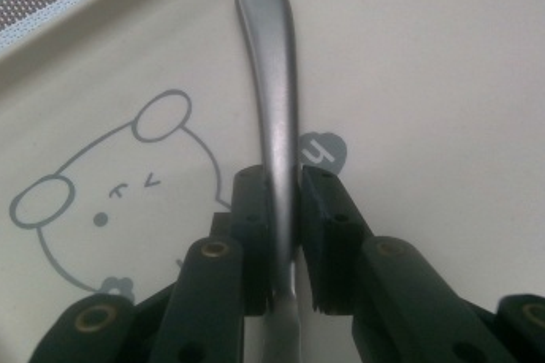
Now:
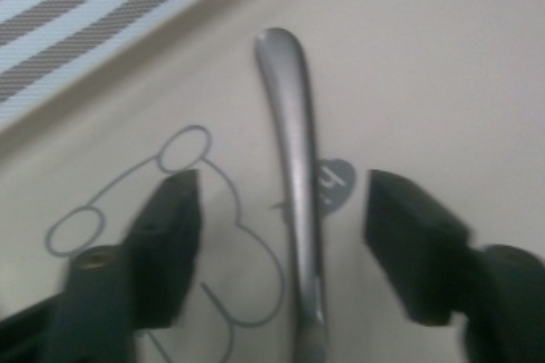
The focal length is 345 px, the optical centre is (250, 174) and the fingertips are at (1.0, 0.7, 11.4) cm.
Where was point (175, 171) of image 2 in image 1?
[151, 141]
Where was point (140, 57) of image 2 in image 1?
[113, 9]
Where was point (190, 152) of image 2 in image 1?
[169, 120]
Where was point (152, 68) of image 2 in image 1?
[128, 23]
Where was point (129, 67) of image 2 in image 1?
[101, 20]
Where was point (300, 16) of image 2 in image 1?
out of view
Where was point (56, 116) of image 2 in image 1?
[19, 74]
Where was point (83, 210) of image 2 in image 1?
[51, 178]
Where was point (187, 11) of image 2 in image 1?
out of view
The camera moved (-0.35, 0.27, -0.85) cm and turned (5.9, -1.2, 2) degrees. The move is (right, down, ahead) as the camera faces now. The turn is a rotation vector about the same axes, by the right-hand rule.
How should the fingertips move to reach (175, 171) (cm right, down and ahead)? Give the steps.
Same point in image 1: (151, 141)
Lens distortion: small
Without the rotation = (151, 141) rotated by (-5.9, 1.2, -2) degrees = (159, 180)
Parallax in x = 159 - 175 = -16 px
Pixels from centre = 159 - 250 = -91 px
Depth = (focal length · move right - pixels from centre · move ahead) / parallax = (345 · (-0.35) - (-91) · (-0.85)) / (-16) = (-120.75 - 77.35) / (-16) = -198.1 / (-16) = 12.4 cm
Right of the camera = (x - centre x) · depth / focal length = (175 - 250) · 12.4 / 345 = -2.7 cm
Down from the camera = (y - centre y) · depth / focal length = (171 - 174) · 12.4 / 345 = -0.1 cm
Offset = (right, down, depth) - fingertips = (-2.7, -0.1, 12.4) - (1.0, 0.7, 11.4) = (-3.7, -0.8, 1.0) cm
If I closed now, would that point be between the fingertips? maybe
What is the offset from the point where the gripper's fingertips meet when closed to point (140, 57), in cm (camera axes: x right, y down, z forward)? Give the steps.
Same point in image 1: (113, 9)
Lens distortion: small
Without the rotation = (113, 9) rotated by (-5.9, 1.2, -2) degrees = (122, 56)
Parallax in x = 122 - 140 = -18 px
Pixels from centre = 122 - 250 = -128 px
Depth = (focal length · move right - pixels from centre · move ahead) / parallax = (345 · (-0.35) - (-128) · (-0.85)) / (-18) = (-120.75 - 108.8) / (-18) = -229.55 / (-18) = 12.8 cm
Right of the camera = (x - centre x) · depth / focal length = (140 - 250) · 12.8 / 345 = -4.1 cm
Down from the camera = (y - centre y) · depth / focal length = (57 - 174) · 12.8 / 345 = -4.3 cm
Offset = (right, down, depth) - fingertips = (-4.1, -4.3, 12.8) - (1.0, 0.7, 11.4) = (-5.1, -5.0, 1.4) cm
If I closed now, would that point be between the fingertips? no
